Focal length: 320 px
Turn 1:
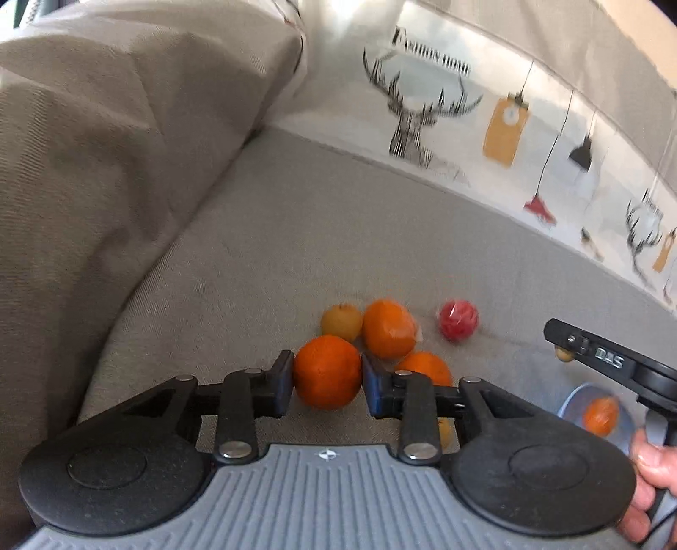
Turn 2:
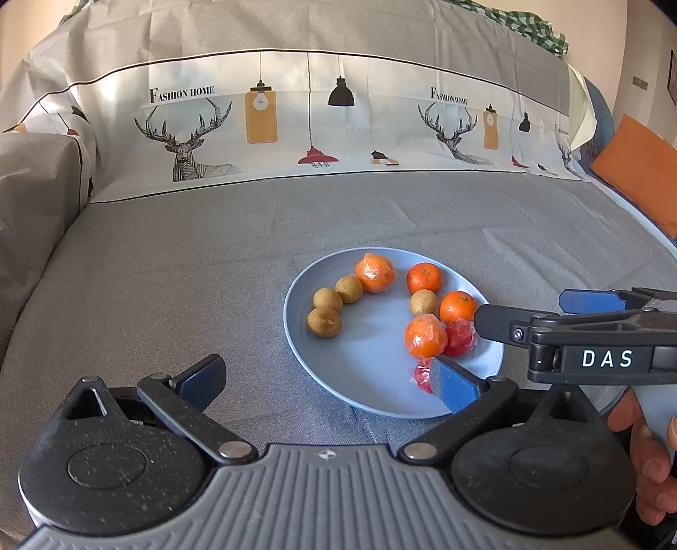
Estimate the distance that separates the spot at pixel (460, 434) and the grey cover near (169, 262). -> As the crow flies, the spot at pixel (460, 434) to the grey cover near (169, 262) is 0.345 m.
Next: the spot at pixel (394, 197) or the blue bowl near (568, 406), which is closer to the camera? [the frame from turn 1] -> Of the spot at pixel (394, 197) and the blue bowl near (568, 406), the shallower in depth is the blue bowl near (568, 406).
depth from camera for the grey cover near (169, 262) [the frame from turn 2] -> The depth at the grey cover near (169, 262) is 0.327 m.
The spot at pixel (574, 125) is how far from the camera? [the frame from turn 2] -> The camera is separated from the spot at pixel (574, 125) by 0.841 m.
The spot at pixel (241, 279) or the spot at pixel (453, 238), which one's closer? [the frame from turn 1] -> Between the spot at pixel (453, 238) and the spot at pixel (241, 279), the one more in the foreground is the spot at pixel (241, 279).
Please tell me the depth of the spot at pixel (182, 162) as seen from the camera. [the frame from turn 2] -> The z-distance from the camera to the spot at pixel (182, 162) is 0.498 m.
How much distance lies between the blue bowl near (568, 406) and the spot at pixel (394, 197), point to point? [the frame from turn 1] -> The Euclidean distance from the blue bowl near (568, 406) to the spot at pixel (394, 197) measures 0.264 m.
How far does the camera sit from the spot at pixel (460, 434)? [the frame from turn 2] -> The range from the camera to the spot at pixel (460, 434) is 0.065 m.
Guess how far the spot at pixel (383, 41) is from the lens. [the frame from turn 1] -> The spot at pixel (383, 41) appears at a camera distance of 0.344 m.
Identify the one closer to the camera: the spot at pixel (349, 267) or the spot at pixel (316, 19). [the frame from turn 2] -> From the camera's viewpoint, the closer of the spot at pixel (349, 267) and the spot at pixel (316, 19) is the spot at pixel (349, 267).
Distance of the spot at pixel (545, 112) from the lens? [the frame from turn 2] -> Seen from the camera, the spot at pixel (545, 112) lies at a depth of 0.761 m.
